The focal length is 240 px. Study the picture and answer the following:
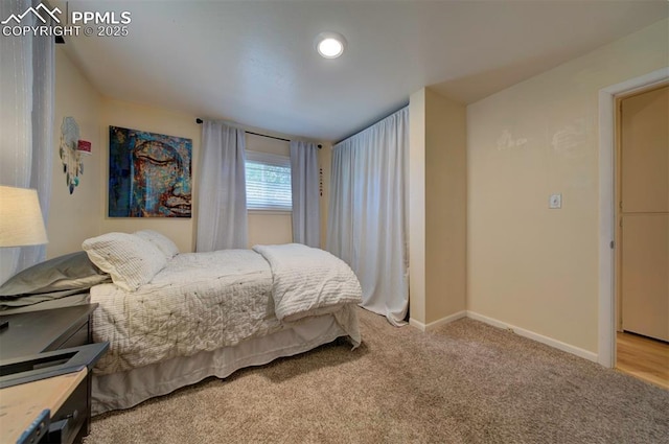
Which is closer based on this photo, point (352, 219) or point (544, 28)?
point (544, 28)

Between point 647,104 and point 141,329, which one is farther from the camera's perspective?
point 647,104

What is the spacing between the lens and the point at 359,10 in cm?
146

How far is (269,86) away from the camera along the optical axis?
228 centimetres

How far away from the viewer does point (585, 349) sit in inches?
71.0

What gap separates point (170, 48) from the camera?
69.8 inches

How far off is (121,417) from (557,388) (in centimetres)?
253

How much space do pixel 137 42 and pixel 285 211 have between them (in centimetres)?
227

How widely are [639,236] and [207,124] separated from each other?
182 inches

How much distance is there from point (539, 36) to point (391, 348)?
252 cm

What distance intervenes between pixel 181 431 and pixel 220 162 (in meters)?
2.63

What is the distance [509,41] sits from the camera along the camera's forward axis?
5.53 ft

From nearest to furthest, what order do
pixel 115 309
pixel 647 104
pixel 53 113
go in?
pixel 115 309, pixel 53 113, pixel 647 104

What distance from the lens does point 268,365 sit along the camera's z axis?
1735mm

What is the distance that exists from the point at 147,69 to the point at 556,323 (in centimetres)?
401

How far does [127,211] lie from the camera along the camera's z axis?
259 cm

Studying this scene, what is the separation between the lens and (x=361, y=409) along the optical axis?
4.38 ft

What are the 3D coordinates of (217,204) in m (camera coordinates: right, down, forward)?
(-1.46, -0.22, 2.99)

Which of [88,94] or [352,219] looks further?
[352,219]

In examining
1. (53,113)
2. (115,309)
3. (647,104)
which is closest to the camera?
(115,309)

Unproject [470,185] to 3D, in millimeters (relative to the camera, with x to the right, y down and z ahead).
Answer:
(1473, -395, 2584)

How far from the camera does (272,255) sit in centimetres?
199

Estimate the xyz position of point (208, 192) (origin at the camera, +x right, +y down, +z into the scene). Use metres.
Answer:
(-1.54, -0.36, 2.93)
